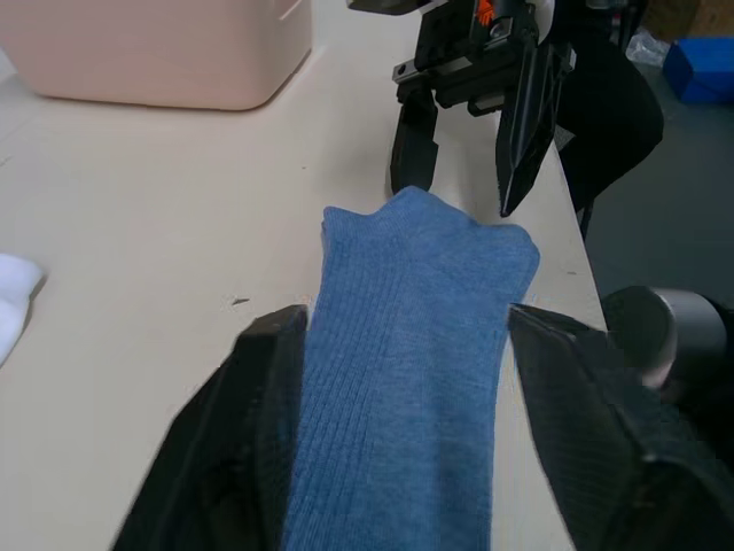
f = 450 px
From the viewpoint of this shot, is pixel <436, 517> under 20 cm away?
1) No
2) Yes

2

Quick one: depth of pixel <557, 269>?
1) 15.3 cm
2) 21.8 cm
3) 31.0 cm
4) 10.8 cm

2

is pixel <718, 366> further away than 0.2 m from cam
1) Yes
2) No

1

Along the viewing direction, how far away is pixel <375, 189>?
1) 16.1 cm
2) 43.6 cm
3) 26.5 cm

3

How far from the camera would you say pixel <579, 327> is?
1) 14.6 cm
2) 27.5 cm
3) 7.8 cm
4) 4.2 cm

3

